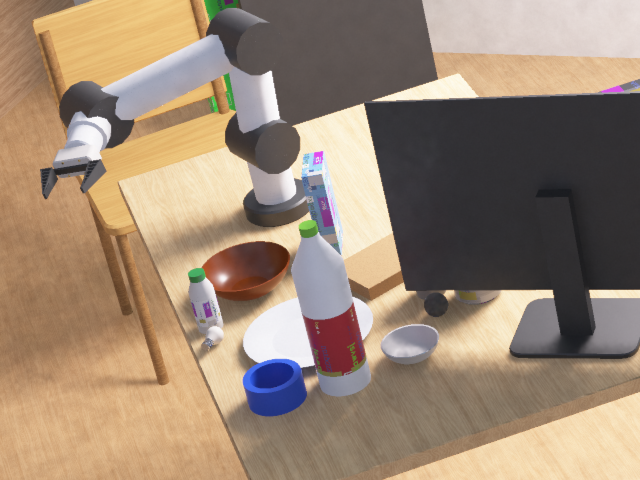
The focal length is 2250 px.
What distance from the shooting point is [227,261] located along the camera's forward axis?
4.174 metres

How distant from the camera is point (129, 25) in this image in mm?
5508

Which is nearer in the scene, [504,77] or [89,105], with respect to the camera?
[89,105]

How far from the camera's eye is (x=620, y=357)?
3.687m

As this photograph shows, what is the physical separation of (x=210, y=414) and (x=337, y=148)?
1060 mm

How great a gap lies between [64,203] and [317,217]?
2442 mm

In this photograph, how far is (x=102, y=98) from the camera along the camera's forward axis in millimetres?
4194

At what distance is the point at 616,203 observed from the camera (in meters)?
3.626

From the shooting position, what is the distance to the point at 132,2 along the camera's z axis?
215.95 inches

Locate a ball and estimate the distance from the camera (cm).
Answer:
[436,304], 389.0 cm

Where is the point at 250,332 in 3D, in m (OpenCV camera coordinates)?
(-0.123, 0.163, 3.972)

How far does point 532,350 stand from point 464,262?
0.613 ft

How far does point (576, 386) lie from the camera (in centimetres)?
365.0

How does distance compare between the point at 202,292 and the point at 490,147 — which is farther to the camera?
the point at 202,292

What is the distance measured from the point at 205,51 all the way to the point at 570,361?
0.950 metres

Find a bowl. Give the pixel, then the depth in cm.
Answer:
[410, 343], 385.1 cm

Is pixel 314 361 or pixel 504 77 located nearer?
pixel 314 361

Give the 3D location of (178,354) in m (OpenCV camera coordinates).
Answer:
(-0.353, 0.286, 5.621)

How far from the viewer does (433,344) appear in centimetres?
382.2
